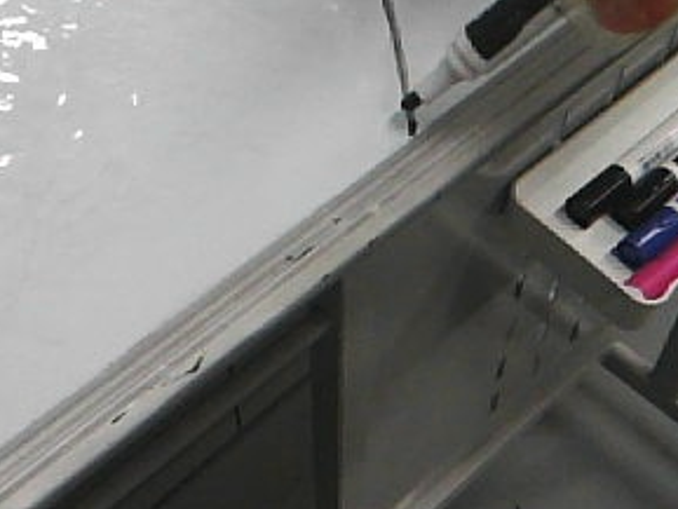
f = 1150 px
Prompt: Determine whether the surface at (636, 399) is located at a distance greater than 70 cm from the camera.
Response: yes

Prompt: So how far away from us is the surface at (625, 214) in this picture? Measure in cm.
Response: 54.1 cm

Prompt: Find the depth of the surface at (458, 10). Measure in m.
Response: 0.361 m

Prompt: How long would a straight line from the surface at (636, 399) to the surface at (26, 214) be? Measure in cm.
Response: 108.4 cm

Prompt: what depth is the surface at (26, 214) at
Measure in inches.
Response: 11.4 in

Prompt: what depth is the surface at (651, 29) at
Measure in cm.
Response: 31.1 cm

